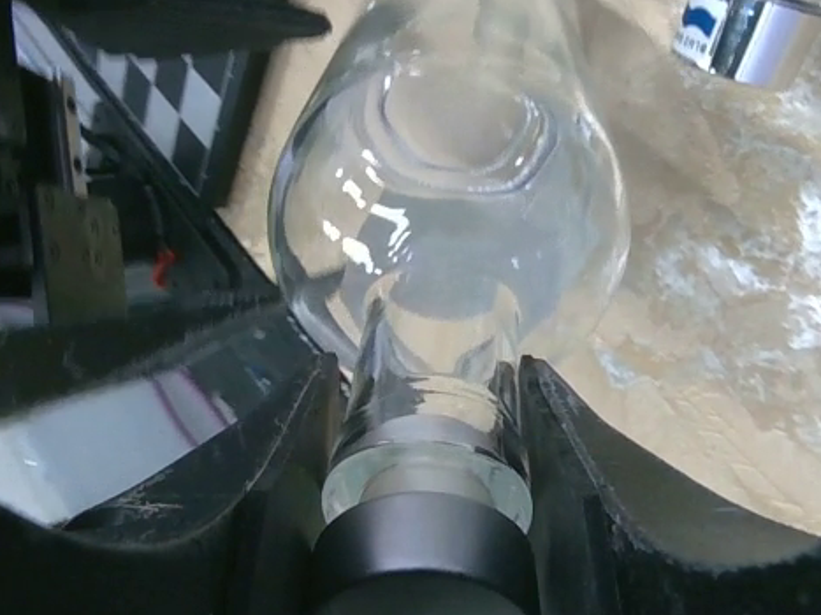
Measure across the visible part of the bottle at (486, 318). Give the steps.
True span ≈ 7.1 cm
Opposite edges: (311, 335), (603, 308)
Span in the image = √((603 - 311)² + (335 - 308)²) = 293 px
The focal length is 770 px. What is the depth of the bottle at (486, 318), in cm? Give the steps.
Depth = focal length · true span / span in the image = 770 · 7.1 / 293 = 18.7 cm
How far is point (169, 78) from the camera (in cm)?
47.3
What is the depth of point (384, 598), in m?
0.093
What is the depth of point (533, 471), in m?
0.115
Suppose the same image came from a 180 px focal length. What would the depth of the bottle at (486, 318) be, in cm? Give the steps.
Depth = focal length · true span / span in the image = 180 · 7.1 / 293 = 4.4 cm
